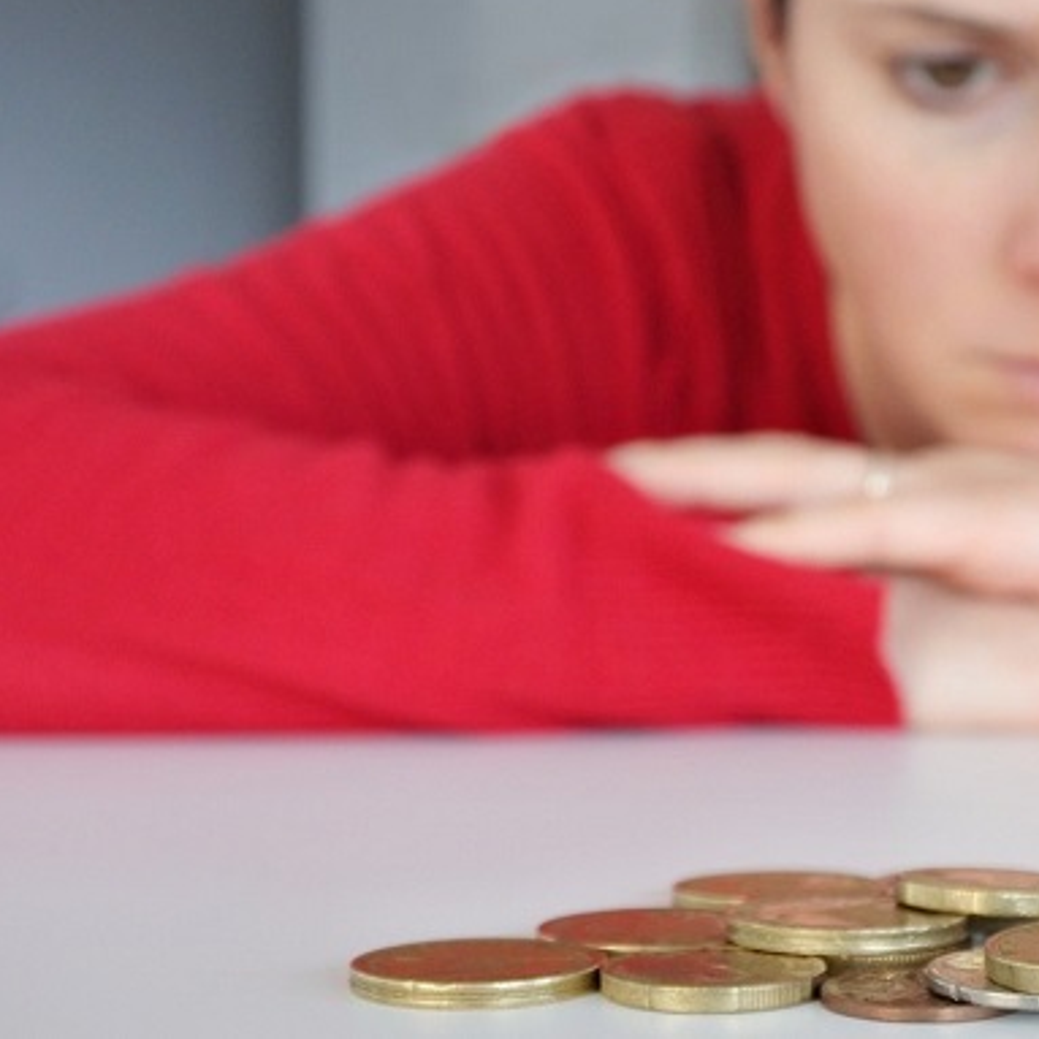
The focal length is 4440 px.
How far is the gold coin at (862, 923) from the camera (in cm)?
48.5
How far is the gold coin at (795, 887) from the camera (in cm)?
51.7
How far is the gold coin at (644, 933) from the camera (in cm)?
49.0
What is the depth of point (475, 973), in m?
0.464
